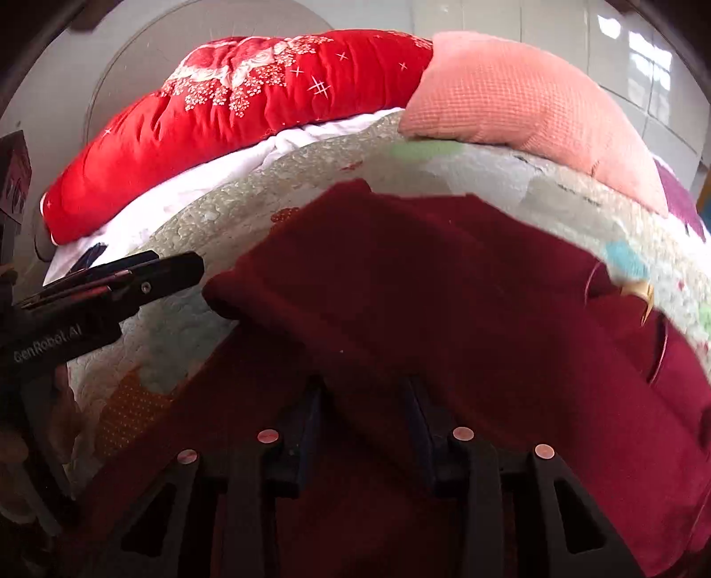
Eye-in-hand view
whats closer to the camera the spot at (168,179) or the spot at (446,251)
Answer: The spot at (446,251).
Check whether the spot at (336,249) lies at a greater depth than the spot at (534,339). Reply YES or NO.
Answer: YES.
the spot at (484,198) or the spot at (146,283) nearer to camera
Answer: The spot at (146,283).
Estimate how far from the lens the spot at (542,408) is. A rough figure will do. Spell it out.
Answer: Ninety-five millimetres.
